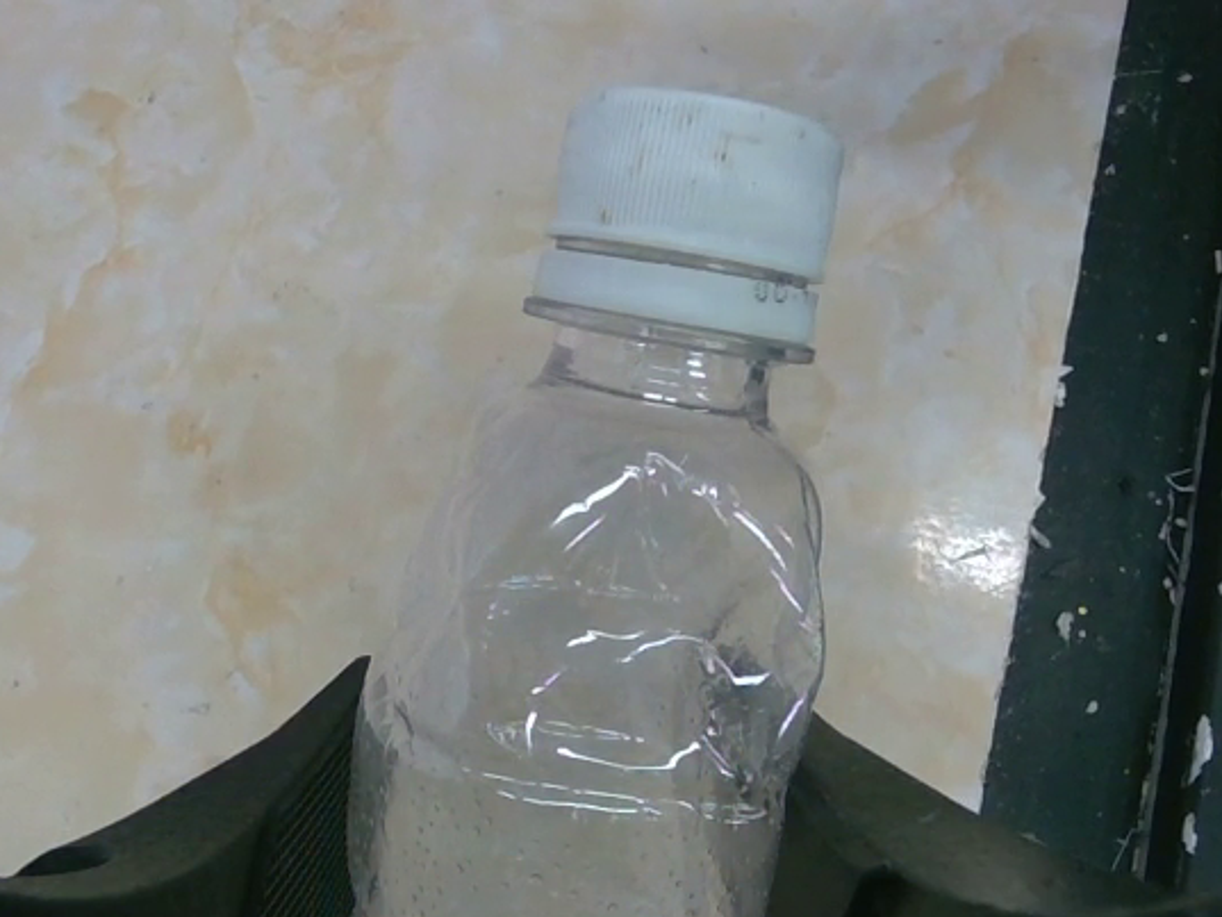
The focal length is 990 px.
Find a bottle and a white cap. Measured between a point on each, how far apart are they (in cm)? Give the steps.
Bottle: at (597, 670), depth ≈ 9.2 cm
White cap: at (697, 171), depth ≈ 9.2 cm
Offset in the image plane ≈ 4.8 cm
Depth offset = 9.2 - 9.2 = 0.0 cm
Distance = √(offset in the image plane² + depth offset²) = √(4.8² + 0.0²) = 4.8 cm
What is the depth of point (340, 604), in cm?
23.9
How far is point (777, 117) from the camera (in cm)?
9.3
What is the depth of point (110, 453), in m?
0.258
